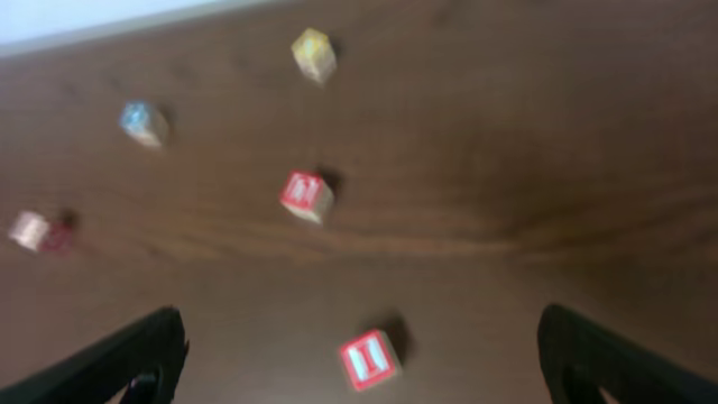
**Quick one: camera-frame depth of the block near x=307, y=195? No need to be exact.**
Approximately 0.31 m.

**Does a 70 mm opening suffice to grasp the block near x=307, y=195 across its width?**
Yes.

